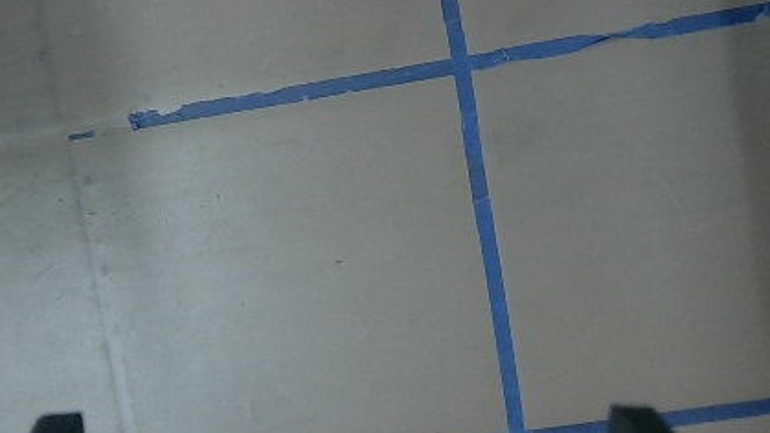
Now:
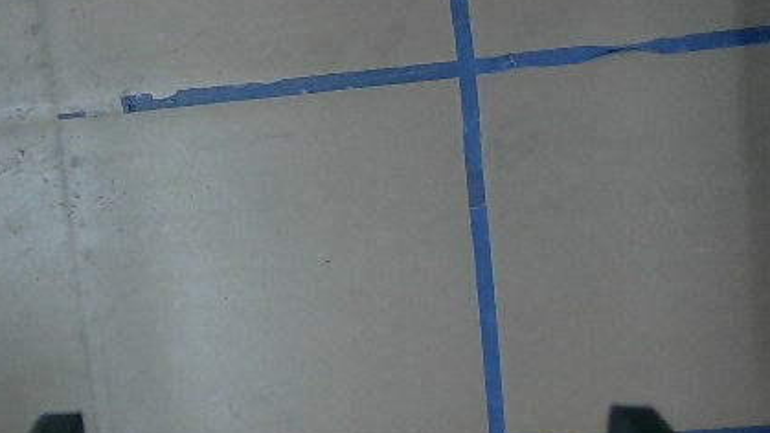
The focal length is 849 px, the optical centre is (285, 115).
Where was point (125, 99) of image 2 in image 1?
[133, 117]
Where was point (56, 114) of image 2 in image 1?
[67, 135]
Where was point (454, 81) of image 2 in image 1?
[450, 79]
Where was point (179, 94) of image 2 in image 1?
[183, 108]
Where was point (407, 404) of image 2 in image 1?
[425, 397]
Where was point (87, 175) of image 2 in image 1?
[100, 192]
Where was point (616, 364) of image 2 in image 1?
[627, 345]
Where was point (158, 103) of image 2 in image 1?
[165, 118]
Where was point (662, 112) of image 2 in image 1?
[654, 96]
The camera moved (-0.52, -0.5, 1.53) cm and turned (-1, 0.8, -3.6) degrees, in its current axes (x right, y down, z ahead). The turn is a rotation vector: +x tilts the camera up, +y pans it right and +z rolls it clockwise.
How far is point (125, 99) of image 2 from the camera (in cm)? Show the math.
Match in image 1: (133, 117)
Lens distortion: small
Corrected for the turn = (133, 117) rotated by (1, -0.8, 3.6) degrees = (121, 92)
Disparity in y = 92 - 99 = -7 px, too small to triangulate
Depth by eye ~ 52.3 cm
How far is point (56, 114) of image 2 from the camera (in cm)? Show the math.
Match in image 1: (67, 135)
Lens distortion: small
Corrected for the turn = (67, 135) rotated by (1, -0.8, 3.6) degrees = (54, 106)
Disparity in y = 106 - 114 = -8 px, too small to triangulate
Depth by eye ~ 52.7 cm
